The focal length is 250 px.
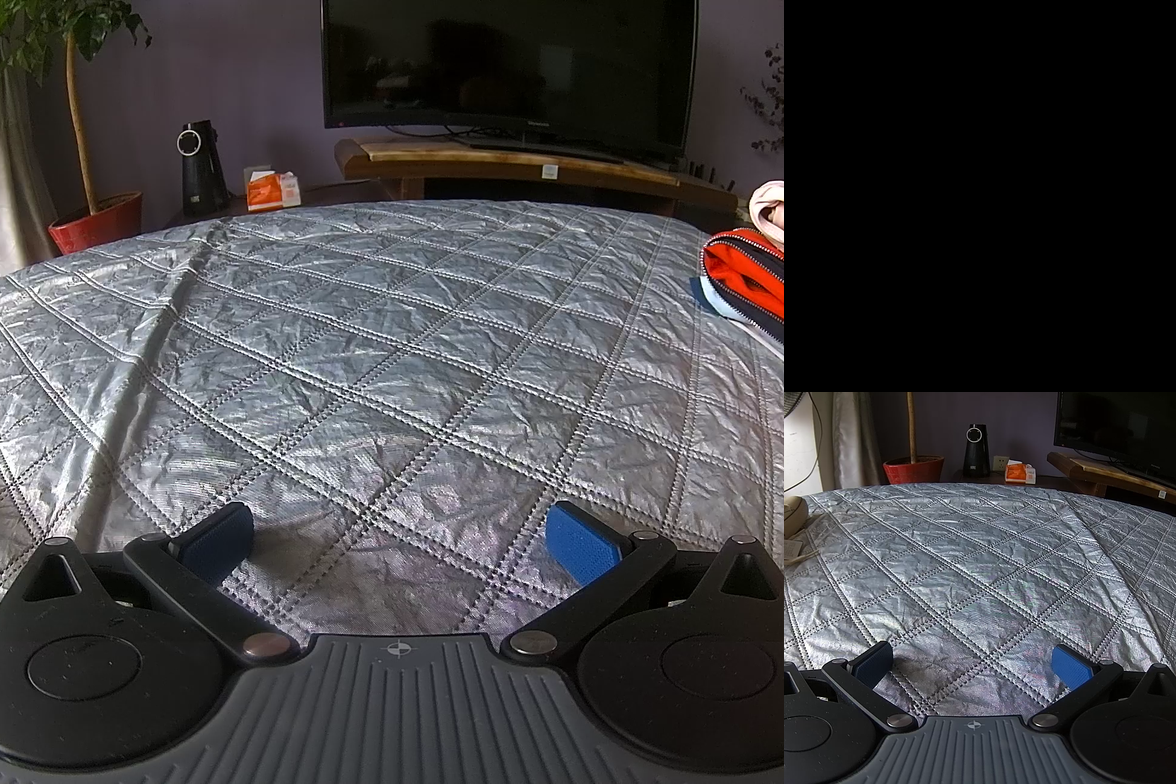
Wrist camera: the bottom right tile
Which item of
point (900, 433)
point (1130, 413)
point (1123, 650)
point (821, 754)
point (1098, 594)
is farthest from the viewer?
point (900, 433)

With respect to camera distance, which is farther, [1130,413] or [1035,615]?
[1130,413]

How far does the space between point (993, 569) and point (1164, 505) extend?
1.15 m

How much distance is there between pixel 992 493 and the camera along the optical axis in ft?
1.40

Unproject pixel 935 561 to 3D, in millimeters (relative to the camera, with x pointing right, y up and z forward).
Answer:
(-44, 26, 244)

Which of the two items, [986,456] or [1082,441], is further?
[986,456]

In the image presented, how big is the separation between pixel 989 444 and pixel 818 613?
1.27m

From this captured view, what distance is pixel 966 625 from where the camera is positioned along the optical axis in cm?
17.9

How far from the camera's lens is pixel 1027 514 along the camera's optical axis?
0.35 metres

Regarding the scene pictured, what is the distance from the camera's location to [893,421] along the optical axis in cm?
100.5

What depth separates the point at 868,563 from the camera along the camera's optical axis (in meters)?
0.24

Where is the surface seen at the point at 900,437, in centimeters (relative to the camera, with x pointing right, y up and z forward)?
(-40.7, 78.4, 106.7)

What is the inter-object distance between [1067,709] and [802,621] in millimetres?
205

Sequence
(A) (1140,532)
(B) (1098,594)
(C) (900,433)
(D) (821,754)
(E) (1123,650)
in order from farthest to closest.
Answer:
(C) (900,433) → (A) (1140,532) → (B) (1098,594) → (E) (1123,650) → (D) (821,754)

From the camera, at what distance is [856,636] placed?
6.42 inches

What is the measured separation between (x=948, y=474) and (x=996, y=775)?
1.31 meters

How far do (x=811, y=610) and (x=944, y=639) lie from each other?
0.409ft

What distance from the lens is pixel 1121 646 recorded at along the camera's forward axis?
0.16m

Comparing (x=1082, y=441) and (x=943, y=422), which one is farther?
(x=943, y=422)

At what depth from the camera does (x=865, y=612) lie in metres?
0.18

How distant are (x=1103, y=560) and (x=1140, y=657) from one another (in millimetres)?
133

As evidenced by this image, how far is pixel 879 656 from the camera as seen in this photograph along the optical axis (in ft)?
0.41

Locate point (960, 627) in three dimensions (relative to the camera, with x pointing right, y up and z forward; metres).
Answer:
(-0.014, -0.029, 0.176)
